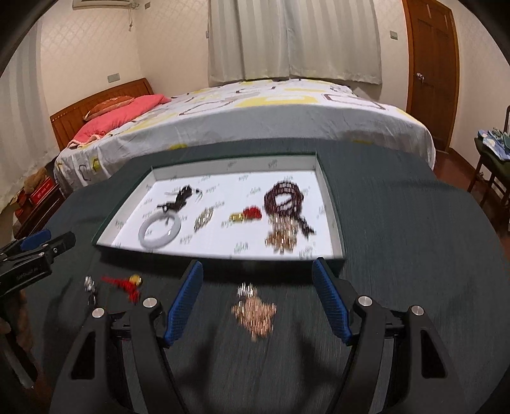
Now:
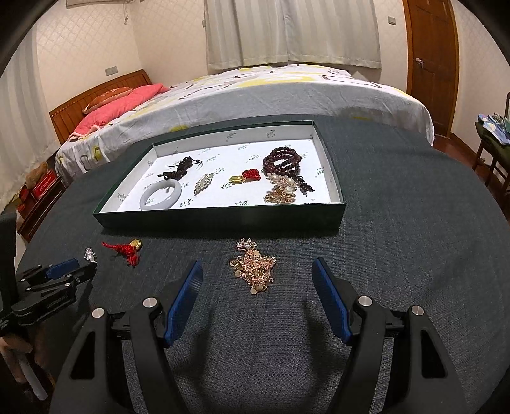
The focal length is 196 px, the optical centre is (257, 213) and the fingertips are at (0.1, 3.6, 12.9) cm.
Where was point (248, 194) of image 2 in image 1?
[249, 235]
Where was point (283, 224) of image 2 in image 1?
[283, 272]
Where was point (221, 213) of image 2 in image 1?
[223, 262]
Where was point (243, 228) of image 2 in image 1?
[244, 273]
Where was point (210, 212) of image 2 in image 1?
[211, 259]
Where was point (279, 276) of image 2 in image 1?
[279, 324]
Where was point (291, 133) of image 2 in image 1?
[293, 164]
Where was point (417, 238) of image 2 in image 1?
[413, 281]
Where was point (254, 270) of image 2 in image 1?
[255, 318]
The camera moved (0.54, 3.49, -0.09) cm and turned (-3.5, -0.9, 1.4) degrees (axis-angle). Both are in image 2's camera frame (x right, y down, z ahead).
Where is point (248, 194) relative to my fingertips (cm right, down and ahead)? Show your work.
Same point in image 1: (249, 235)
Lens distortion: small
Corrected for the turn = (249, 235) rotated by (3.5, 0.9, -1.4) degrees = (253, 223)
Disparity in y = 223 - 194 = 29 px
Pixels from centre = 223 - 213 = 10 px
Depth = (focal length * move down - pixels from centre * move ahead) / disparity = (196 * 3.49 - 10 * (-0.09)) / 29 = (684.04 - (-0.9)) / 29 = 684.94 / 29 = 23.6 cm
Right of the camera = (x - centre x) * depth / focal length = (248 - 257) * 23.6 / 196 = -1.1 cm
Down from the camera = (y - centre y) * depth / focal length = (194 - 213) * 23.6 / 196 = -2.3 cm
Offset = (right, down, depth) - fingertips = (-1.1, -2.3, 23.6) - (0.1, 3.6, 12.9) = (-1.2, -5.9, 10.7) cm
Between the fingers? no
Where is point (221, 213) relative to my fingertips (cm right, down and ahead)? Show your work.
Same point in image 1: (223, 262)
Lens distortion: small
Corrected for the turn = (223, 262) rotated by (3.5, 0.9, -1.4) degrees = (228, 250)
Disparity in y = 250 - 213 = 37 px
Pixels from centre = 250 - 213 = 37 px
Depth = (focal length * move down - pixels from centre * move ahead) / disparity = (196 * 3.49 - 37 * (-0.09)) / 37 = (684.04 - (-3.33)) / 37 = 687.37 / 37 = 18.6 cm
Right of the camera = (x - centre x) * depth / focal length = (221 - 257) * 18.6 / 196 = -3.4 cm
Down from the camera = (y - centre y) * depth / focal length = (213 - 213) * 18.6 / 196 = 0.0 cm
Offset = (right, down, depth) - fingertips = (-3.4, 0.0, 18.6) - (0.1, 3.6, 12.9) = (-3.5, -3.6, 5.7) cm
Between the fingers? no
